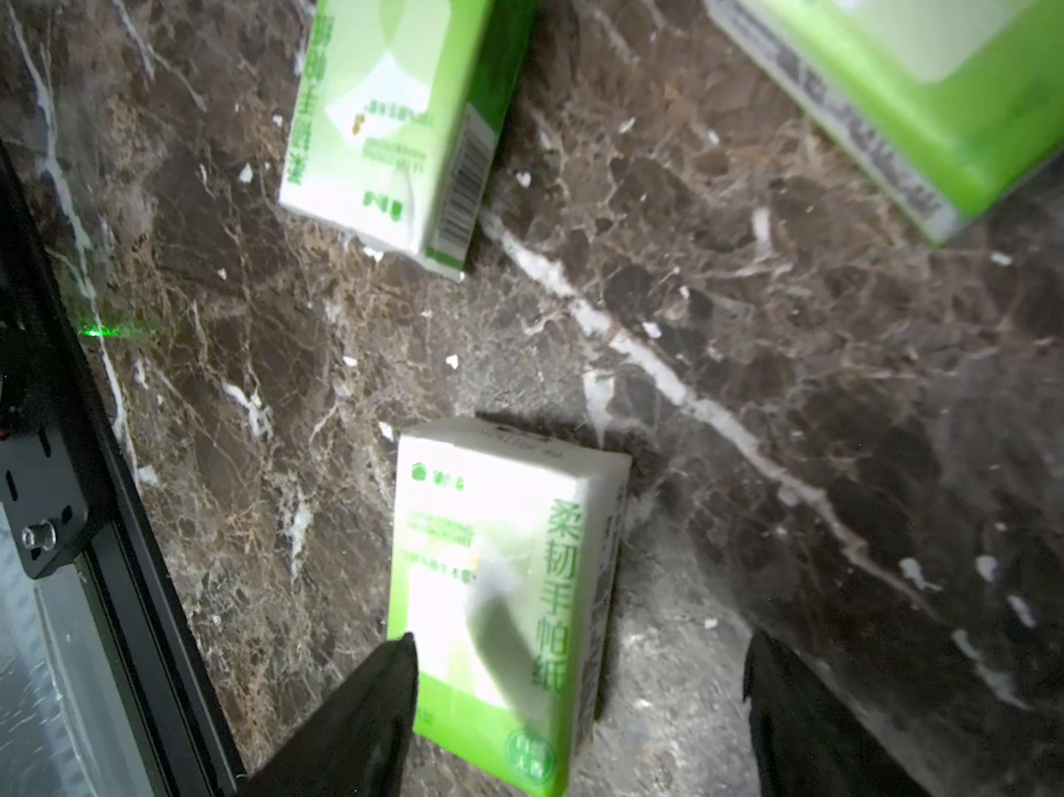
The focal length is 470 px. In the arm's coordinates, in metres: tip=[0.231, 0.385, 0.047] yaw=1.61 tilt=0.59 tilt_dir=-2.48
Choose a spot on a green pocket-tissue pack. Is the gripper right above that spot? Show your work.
Green pocket-tissue pack: at (498, 578)
Spot straight below the gripper: (597, 630)
Offset right in the image ≈ -0.022 m
Offset up in the image ≈ 0.010 m
Image right, in the arm's axes = (cos(yaw), sin(yaw)) = (cos(1.61), sin(1.61)) = (-0.039, 0.999)
Image up, in the arm's axes = (-sin(yaw), cos(yaw)) = (-0.999, -0.039)
Move = offset right × image right + offset up × image up = -0.022 × (-0.039, 0.999) + 0.010 × (-0.999, -0.039) = (-0.009, -0.022) m
Target = tip + move = (0.231, 0.385) + (-0.009, -0.022) = (0.222, 0.363) m
Distance to move = √((-0.009)² + (-0.022)²) = 0.024 m
Lined up (within 0.02 m)? 0.024 ≥ 0.02, so no
